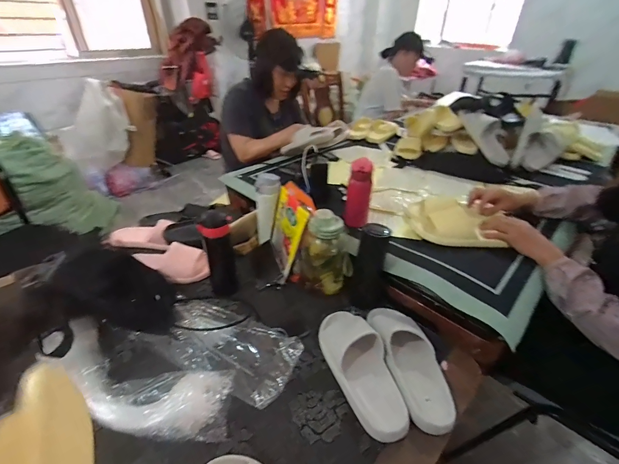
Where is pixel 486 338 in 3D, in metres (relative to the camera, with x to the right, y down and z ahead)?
(0.347, 0.208, 0.612)

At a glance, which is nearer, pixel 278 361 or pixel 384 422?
pixel 384 422

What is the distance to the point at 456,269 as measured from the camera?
69.7 centimetres

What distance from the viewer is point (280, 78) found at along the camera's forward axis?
1.258m

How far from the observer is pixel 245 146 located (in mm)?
1336

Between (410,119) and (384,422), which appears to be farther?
(410,119)

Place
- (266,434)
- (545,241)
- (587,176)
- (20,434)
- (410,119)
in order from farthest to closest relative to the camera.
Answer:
(410,119)
(587,176)
(545,241)
(266,434)
(20,434)

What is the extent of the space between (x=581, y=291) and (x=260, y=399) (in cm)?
68.0

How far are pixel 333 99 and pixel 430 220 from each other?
1939 mm

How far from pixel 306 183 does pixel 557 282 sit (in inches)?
26.64

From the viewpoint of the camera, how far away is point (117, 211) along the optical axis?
7.238 ft

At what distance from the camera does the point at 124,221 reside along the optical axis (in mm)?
2139

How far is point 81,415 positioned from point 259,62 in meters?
1.260

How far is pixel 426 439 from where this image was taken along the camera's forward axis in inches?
20.04

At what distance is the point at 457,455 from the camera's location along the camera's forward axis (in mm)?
929

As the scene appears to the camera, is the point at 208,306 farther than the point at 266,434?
Yes

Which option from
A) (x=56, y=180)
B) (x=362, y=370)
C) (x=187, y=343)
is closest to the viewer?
(x=362, y=370)

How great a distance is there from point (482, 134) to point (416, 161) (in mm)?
278

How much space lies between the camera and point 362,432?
51.2 centimetres

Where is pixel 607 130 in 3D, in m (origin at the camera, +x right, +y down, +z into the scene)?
(1.327, -0.455, 1.390)

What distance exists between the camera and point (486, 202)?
90.6cm

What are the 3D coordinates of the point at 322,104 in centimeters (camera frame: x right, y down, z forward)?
(9.4, -91.8, 223.8)

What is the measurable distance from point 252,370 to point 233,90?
44.63 inches
